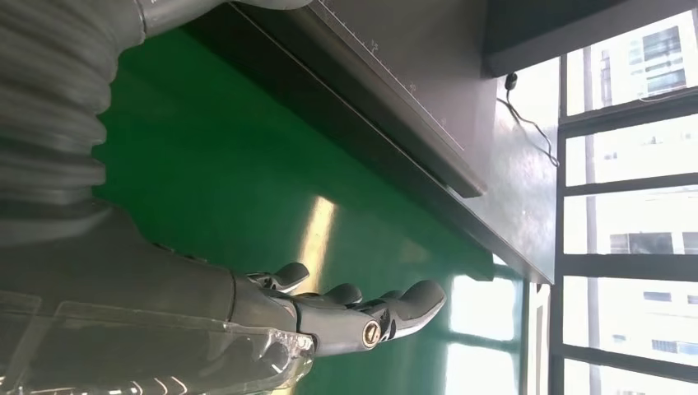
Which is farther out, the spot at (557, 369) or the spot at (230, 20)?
the spot at (557, 369)
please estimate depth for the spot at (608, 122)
~2.911 m
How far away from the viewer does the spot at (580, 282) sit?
~2.635 m
